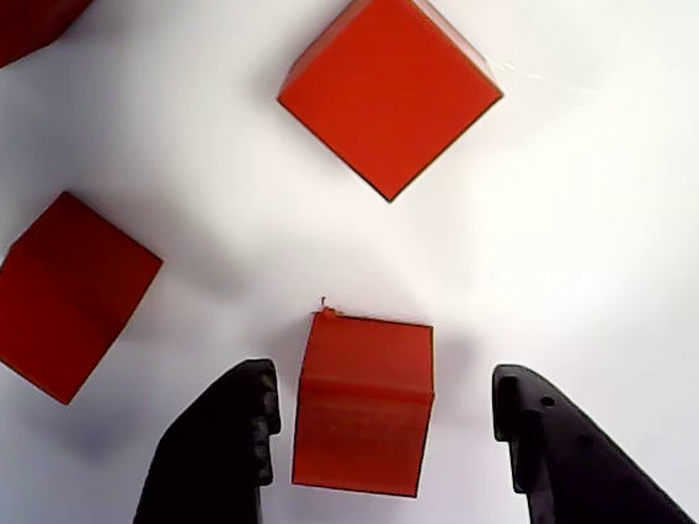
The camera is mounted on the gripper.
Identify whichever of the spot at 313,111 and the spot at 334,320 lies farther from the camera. spot at 334,320
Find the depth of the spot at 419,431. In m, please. 0.10
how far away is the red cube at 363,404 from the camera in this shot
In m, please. 0.10
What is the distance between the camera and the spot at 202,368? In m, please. 0.13
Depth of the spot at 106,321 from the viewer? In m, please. 0.10
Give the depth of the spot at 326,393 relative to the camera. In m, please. 0.10
